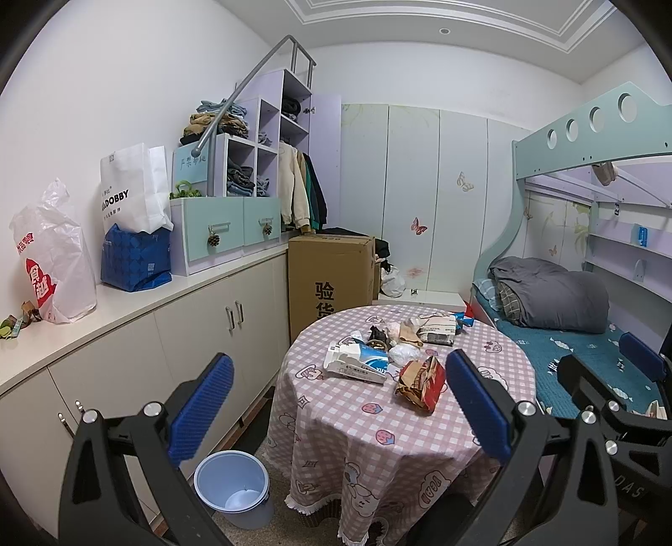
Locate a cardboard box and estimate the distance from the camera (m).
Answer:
(329, 275), 1.385 m

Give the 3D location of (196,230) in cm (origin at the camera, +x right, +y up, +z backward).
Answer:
(-54.1, 19.1, -87.1)

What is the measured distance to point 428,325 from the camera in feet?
2.07

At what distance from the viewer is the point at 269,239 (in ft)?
4.60

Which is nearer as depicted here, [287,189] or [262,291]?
[262,291]

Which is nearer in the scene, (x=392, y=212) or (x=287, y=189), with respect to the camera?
(x=287, y=189)

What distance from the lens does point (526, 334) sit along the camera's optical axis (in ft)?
3.68

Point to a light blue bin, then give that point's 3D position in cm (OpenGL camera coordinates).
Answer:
[233,488], at (-39.2, -77.8, -67.5)

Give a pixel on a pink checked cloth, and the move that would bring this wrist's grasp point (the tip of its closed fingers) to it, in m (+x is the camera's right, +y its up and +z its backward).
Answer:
[365,424], offset (0.042, -0.182, -0.216)

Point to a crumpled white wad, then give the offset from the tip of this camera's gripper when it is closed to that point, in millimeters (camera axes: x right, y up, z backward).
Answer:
(404, 353), offset (136, -115, -373)

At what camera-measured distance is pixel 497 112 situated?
4.784 feet

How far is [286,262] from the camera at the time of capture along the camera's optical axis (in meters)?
1.45

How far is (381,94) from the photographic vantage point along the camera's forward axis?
5.442 feet

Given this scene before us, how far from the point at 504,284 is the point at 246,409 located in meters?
1.68

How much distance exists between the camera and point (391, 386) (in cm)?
43.8

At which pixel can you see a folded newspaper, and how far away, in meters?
[438, 328], 0.613 meters

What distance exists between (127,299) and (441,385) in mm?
870

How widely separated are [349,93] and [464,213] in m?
1.33

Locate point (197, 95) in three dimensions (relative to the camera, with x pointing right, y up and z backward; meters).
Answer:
(-0.793, 1.045, -1.020)

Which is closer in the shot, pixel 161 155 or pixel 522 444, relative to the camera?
pixel 522 444

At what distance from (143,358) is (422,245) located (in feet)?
6.16

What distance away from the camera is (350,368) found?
450 millimetres
